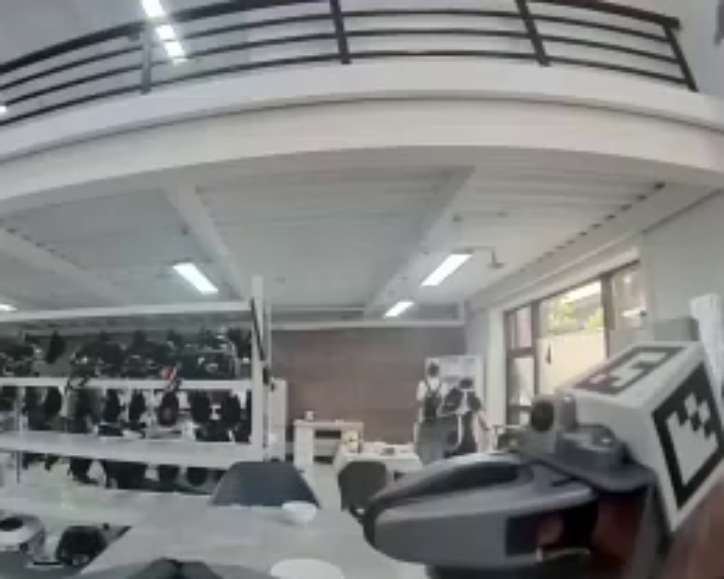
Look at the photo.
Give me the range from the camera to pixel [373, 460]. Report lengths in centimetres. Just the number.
360.5
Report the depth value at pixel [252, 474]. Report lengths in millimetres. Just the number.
1587
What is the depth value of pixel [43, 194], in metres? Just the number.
2.189
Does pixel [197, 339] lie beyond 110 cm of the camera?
Yep.
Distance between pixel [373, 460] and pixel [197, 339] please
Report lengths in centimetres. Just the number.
209.2
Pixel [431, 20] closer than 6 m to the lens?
Yep.
